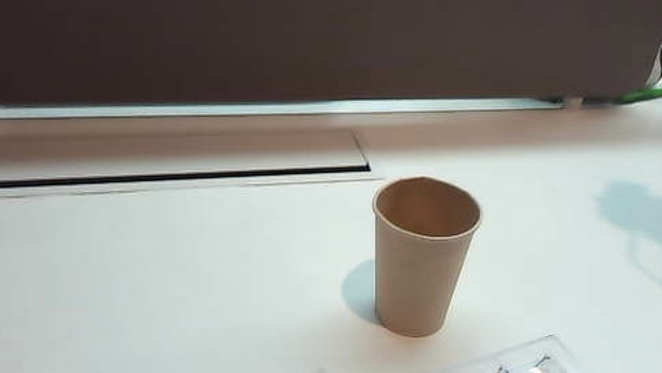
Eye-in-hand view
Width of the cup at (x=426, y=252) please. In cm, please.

Close to 5.9 cm.

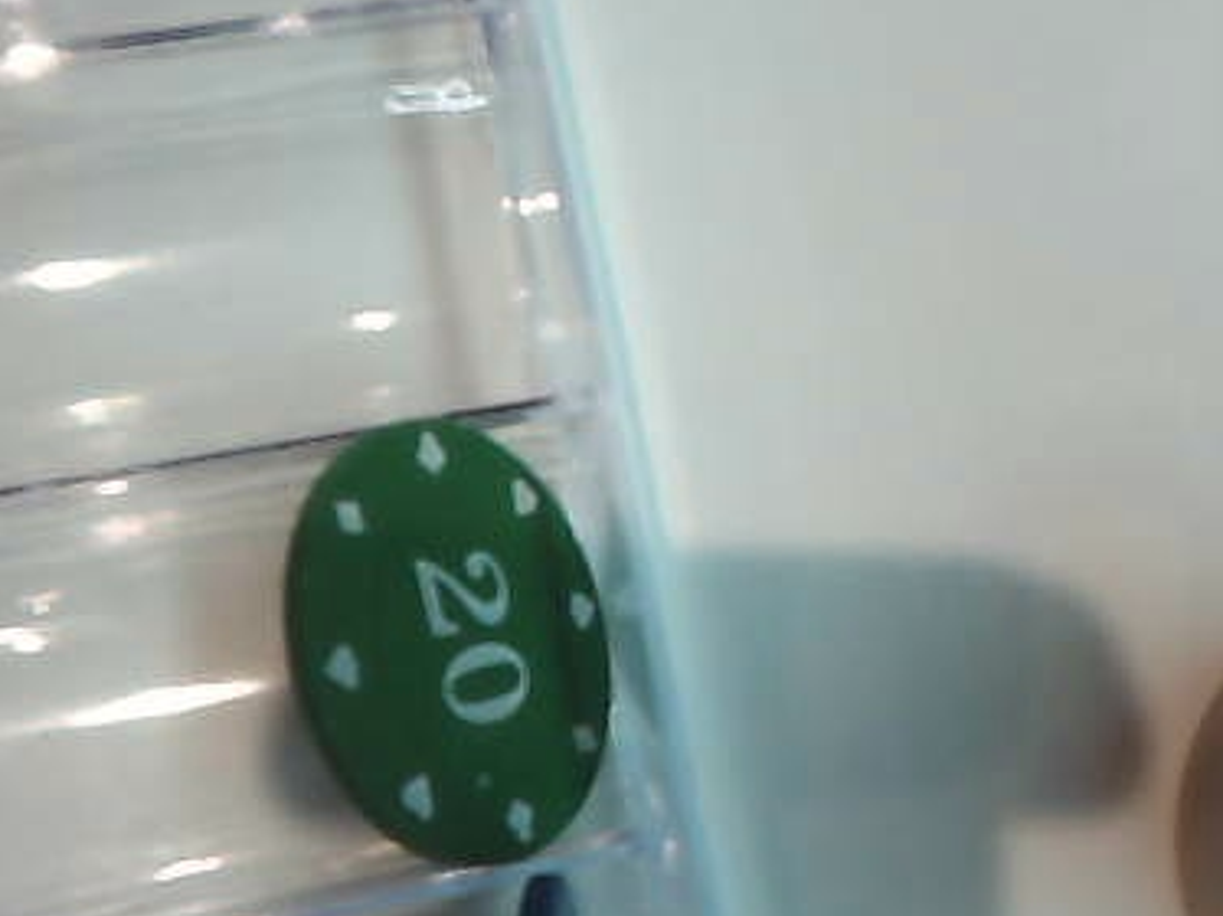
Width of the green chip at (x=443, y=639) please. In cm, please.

Close to 2.9 cm.

